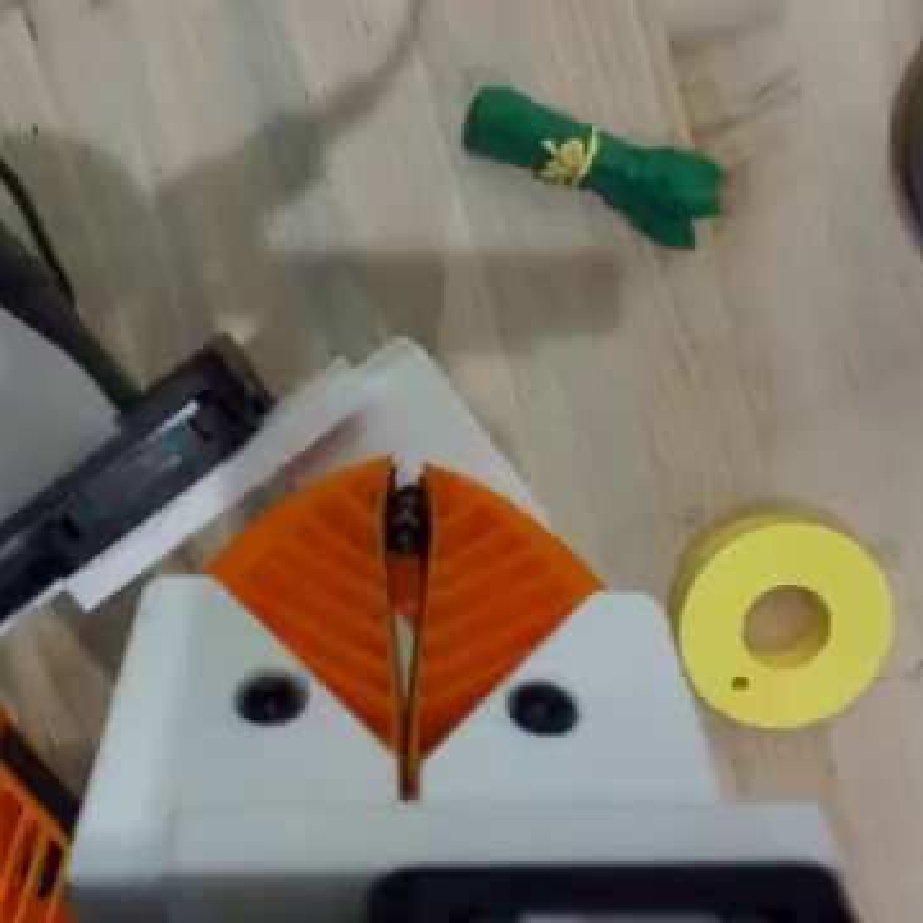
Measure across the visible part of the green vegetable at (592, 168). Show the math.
Real size ~ 10.0 cm
Endpoints: (465, 124), (719, 212)
Size in the image = sqrt((719 - 465)**2 + (212 - 124)**2) = 269 px
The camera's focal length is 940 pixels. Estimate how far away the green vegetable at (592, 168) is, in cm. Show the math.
Depth = focal length * real size / size in the image = 940 * 10.0 / 269 = 34.9 cm
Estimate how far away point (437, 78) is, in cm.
35.5
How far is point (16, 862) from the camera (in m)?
0.213
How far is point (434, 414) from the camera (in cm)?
19.4
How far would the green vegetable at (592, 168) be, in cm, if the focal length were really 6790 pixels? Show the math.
Depth = focal length * real size / size in the image = 6790 * 10.0 / 269 = 252.4 cm
